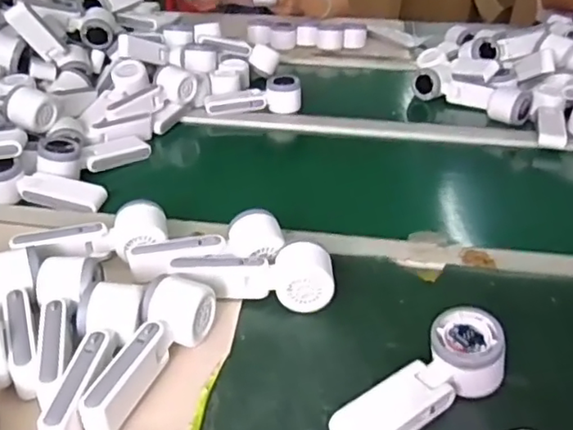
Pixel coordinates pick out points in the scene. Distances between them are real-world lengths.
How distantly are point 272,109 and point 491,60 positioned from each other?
411mm

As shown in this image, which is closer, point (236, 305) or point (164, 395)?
point (164, 395)

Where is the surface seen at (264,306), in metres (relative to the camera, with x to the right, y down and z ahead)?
(-0.024, 0.093, 0.618)

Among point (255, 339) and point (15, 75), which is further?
point (15, 75)

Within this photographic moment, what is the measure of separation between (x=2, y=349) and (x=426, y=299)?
0.407m

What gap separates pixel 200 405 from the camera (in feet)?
1.674

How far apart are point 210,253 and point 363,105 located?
2.829 feet

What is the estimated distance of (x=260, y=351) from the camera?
22.57 inches

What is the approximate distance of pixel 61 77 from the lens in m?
0.942

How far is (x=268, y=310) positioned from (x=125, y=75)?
1.766ft

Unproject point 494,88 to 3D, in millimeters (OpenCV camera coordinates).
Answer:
(360, -224, 1066)

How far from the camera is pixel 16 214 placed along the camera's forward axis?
75.3 centimetres

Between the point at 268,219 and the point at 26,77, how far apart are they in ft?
1.749

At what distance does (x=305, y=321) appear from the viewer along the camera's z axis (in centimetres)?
60.8

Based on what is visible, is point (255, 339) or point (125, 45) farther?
point (125, 45)

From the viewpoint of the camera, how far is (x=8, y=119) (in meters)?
0.810

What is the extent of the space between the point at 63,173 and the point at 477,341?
56.4cm

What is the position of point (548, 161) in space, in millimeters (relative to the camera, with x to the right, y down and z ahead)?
(403, -85, 959)

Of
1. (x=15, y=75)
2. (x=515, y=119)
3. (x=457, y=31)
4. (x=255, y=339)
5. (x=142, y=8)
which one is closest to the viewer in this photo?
(x=255, y=339)

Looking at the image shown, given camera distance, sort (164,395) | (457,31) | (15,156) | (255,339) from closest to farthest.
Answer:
(164,395), (255,339), (15,156), (457,31)

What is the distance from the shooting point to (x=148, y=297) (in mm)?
553

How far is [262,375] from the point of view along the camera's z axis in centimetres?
54.9

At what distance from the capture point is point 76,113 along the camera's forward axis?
2.976ft
